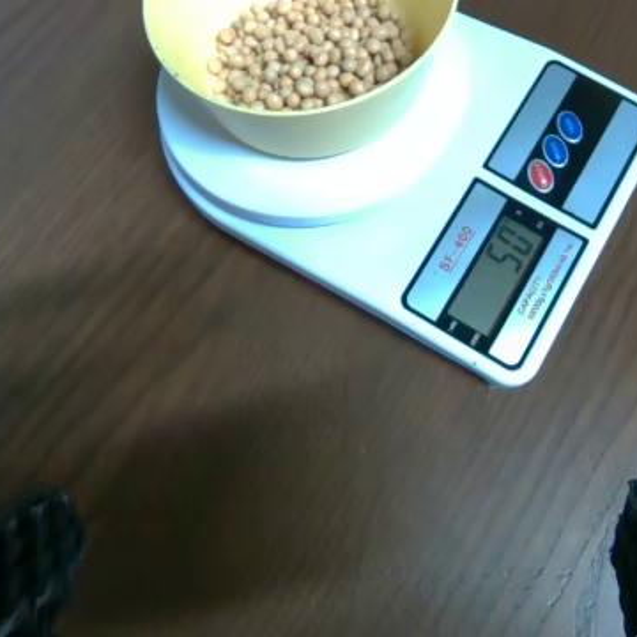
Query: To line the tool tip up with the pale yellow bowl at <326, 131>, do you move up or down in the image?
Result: Up.
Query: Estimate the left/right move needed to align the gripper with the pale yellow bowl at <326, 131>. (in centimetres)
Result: Left by 0.9 centimeters.
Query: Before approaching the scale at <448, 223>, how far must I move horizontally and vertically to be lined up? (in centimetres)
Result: Right by 4.2 centimeters and up by 0.1 centimeters.
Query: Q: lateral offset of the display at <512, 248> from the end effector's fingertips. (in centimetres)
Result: Right by 6.8 centimeters.
